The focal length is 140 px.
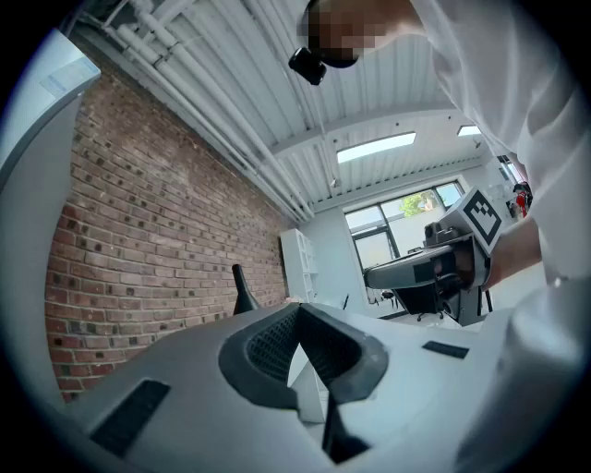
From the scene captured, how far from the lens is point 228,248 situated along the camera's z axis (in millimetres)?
1113

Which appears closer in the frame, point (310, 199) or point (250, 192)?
point (250, 192)

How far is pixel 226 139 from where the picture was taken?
3.815 feet

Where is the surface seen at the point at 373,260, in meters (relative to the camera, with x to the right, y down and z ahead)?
(1.719, 0.538, 2.964)

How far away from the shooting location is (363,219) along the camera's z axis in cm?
320.3

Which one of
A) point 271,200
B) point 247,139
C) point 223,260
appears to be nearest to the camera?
point 223,260

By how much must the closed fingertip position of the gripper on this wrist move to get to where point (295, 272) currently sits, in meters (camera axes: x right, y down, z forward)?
(-0.045, 0.438, 1.738)

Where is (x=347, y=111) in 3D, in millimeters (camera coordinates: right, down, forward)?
(606, -1558, 1332)

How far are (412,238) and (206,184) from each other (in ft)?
12.76

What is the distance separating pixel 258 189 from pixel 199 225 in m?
1.21

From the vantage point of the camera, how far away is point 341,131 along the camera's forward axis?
4.691 feet

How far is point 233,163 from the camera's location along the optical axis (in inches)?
57.74

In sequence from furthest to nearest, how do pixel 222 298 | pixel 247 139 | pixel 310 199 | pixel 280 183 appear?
pixel 310 199 > pixel 280 183 > pixel 247 139 > pixel 222 298

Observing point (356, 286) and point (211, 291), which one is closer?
point (211, 291)

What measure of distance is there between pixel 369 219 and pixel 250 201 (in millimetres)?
2764

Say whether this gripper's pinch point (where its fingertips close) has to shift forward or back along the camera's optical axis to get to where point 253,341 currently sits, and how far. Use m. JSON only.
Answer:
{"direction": "back", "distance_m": 0.049}

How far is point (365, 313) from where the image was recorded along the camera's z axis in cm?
239.8

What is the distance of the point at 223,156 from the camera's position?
4.281 ft

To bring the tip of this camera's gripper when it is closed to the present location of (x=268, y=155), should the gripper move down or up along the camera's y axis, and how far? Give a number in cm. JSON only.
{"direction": "up", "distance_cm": 99.0}

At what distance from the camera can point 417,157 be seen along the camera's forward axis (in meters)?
2.19

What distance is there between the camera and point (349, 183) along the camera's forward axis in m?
2.81

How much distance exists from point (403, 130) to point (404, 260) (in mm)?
2707

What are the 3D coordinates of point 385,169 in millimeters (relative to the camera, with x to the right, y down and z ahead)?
(1820, -1413, 2491)

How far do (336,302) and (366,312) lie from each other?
2.053 feet

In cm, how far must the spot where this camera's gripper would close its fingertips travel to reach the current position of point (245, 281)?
52.2

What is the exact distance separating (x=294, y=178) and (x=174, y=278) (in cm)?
230.0

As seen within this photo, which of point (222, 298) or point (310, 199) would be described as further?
point (310, 199)
